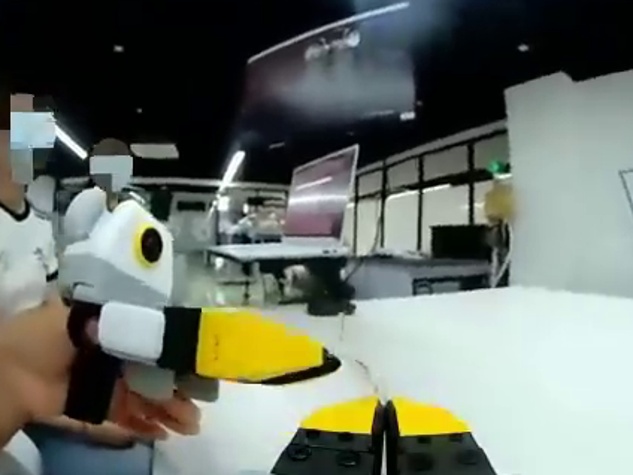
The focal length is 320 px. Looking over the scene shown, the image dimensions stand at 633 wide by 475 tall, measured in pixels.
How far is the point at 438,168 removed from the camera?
4.322m

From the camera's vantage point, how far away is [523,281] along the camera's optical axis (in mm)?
2445

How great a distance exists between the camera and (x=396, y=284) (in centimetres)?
244.1

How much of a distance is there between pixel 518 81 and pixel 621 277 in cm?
220.5

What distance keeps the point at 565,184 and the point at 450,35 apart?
1669mm

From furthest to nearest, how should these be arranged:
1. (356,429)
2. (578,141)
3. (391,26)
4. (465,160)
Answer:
1. (465,160)
2. (578,141)
3. (391,26)
4. (356,429)

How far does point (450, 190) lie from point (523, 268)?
1919 mm

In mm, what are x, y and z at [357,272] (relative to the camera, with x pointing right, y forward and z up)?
(365, 2792, -314)

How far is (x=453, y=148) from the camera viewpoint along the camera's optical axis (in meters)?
4.086

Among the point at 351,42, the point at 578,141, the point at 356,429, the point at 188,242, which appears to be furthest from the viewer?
the point at 188,242

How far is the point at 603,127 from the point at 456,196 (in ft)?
7.760

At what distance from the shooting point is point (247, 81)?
3.134ft

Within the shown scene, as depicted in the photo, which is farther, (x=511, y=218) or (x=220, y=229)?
(x=220, y=229)

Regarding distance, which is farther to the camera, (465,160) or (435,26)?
(465,160)

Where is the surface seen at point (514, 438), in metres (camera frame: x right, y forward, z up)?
(0.142, 0.167, -0.152)

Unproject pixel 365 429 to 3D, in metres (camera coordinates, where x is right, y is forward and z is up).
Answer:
(0.012, 0.082, -0.058)

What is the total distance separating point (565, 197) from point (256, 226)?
396.4 cm

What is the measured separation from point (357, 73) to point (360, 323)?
1.928 ft

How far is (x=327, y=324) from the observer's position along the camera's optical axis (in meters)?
0.555

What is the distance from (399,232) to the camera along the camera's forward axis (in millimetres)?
4915

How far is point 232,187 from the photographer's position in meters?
5.515

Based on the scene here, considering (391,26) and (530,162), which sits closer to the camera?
(391,26)

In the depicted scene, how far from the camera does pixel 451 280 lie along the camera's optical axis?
8.066 feet
